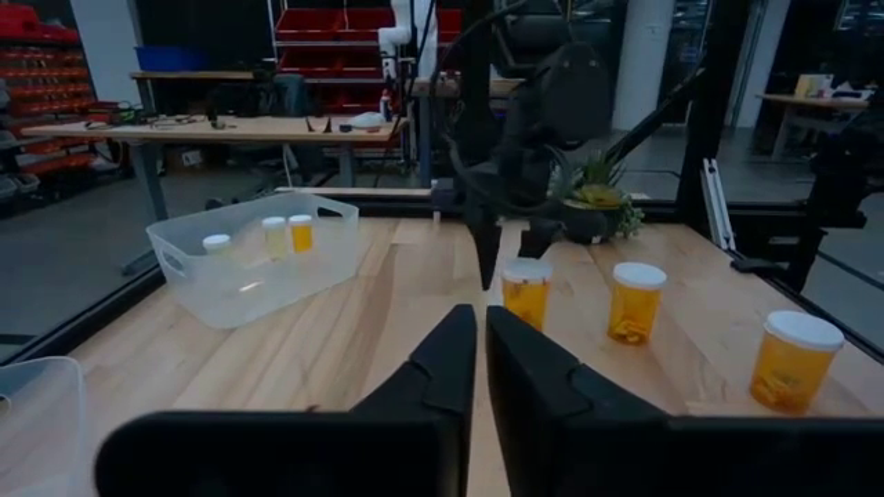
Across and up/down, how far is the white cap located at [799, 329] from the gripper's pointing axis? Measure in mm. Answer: Shift 250 millimetres right and 110 millimetres down.
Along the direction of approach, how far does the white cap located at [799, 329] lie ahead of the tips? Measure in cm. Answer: 19.1 centimetres or so.
